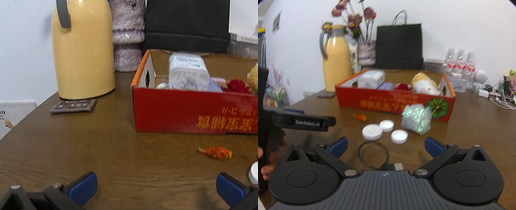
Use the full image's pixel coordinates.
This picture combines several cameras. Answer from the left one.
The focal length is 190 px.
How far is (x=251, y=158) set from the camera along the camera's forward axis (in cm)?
19.4

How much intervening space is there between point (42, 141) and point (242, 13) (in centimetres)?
71.4

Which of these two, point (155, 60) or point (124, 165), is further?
point (155, 60)

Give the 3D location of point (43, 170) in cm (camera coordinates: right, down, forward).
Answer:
(-10.7, 7.6, 20.7)

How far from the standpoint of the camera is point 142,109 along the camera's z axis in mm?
250

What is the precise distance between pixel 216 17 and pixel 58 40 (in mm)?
435

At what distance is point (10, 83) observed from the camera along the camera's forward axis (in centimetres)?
85.9

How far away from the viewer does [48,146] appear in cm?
25.3

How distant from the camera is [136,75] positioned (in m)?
0.27

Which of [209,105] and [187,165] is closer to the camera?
[187,165]

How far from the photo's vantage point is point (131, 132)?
27.2 cm

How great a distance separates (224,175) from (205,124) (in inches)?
5.07

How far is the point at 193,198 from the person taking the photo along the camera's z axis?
155 millimetres

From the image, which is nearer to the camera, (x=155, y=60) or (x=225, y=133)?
(x=225, y=133)

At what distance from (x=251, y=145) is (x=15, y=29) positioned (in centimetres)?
98.5

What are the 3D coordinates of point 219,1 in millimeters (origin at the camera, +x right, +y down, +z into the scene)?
(249, -319, 457)

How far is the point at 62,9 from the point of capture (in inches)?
11.95
